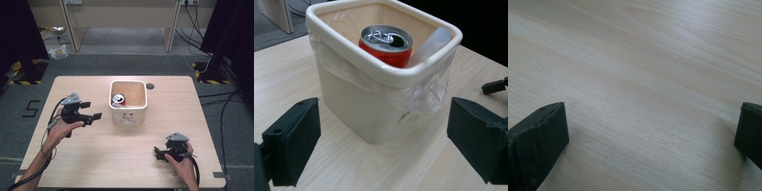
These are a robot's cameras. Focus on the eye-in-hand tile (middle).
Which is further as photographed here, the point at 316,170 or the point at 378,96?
the point at 316,170

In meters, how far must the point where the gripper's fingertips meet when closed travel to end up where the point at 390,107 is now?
0.079

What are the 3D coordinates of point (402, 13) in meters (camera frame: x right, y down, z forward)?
(0.033, -0.131, 0.278)

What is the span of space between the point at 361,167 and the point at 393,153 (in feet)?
0.172

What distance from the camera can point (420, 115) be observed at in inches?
12.54

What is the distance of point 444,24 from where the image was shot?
242 millimetres

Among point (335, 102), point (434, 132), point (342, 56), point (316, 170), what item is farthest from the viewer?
point (434, 132)

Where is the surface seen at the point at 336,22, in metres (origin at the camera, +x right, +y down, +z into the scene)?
(-0.064, -0.104, 0.243)

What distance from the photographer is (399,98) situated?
0.569 feet

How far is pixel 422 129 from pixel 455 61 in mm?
259

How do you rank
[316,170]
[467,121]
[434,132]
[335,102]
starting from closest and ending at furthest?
[467,121], [316,170], [335,102], [434,132]

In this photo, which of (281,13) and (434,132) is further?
(281,13)

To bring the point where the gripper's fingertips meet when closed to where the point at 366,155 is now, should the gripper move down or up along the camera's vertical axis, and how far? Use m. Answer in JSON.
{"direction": "down", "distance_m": 0.080}

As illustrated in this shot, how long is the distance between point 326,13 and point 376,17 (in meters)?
0.102

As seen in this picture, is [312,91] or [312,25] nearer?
[312,25]

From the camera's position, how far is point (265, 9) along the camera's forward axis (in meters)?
1.611

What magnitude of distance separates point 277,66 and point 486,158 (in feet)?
1.243

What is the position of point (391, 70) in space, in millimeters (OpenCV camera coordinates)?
(9, -22, 150)

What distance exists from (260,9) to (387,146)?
2114mm

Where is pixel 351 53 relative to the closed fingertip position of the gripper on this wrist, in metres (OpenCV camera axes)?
(-0.032, -0.047, 0.049)

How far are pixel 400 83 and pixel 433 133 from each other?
175 mm

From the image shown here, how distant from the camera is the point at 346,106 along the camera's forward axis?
0.791 ft

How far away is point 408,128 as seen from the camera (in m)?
0.295

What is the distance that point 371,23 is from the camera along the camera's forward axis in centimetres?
29.7

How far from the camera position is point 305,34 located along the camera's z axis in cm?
158.2

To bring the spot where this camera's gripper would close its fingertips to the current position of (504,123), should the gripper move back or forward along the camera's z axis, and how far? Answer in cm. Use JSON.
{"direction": "back", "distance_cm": 4.5}

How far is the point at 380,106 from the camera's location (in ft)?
0.637
